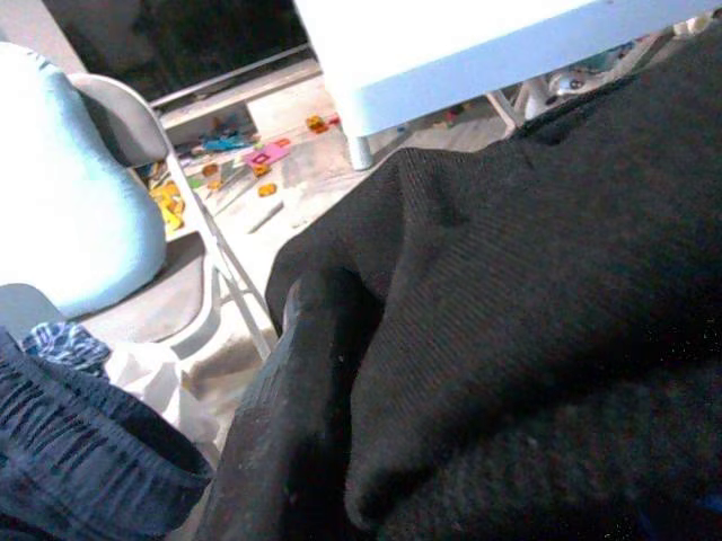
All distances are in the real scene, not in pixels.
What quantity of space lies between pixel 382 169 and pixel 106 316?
0.816 metres

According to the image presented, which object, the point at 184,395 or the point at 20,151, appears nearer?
the point at 184,395

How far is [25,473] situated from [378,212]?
222mm

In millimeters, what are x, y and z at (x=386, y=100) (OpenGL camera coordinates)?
(16, 124, -341)

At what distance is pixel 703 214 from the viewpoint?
65mm

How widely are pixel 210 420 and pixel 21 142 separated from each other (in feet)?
2.194

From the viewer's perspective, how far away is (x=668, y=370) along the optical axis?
2.67 inches

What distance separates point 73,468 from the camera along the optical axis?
210mm

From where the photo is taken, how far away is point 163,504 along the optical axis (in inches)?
8.67

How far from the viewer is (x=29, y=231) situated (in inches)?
29.48

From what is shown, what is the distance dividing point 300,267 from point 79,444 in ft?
0.613

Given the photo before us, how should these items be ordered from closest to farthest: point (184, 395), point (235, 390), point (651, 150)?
point (651, 150), point (184, 395), point (235, 390)

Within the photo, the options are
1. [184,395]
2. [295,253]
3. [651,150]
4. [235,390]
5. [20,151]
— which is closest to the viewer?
[651,150]

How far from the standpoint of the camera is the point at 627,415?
66 mm

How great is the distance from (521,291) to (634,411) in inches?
0.92

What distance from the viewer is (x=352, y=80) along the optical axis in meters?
0.335

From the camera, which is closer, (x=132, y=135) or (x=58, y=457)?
(x=58, y=457)

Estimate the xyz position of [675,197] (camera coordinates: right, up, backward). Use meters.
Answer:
(0.044, 0.010, -0.066)

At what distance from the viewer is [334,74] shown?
0.352m

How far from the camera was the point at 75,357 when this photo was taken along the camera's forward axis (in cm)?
31.3

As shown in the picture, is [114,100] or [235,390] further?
[235,390]

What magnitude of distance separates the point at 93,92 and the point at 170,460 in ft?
2.568

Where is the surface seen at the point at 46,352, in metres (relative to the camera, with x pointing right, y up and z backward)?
(-0.240, -0.063, -0.346)
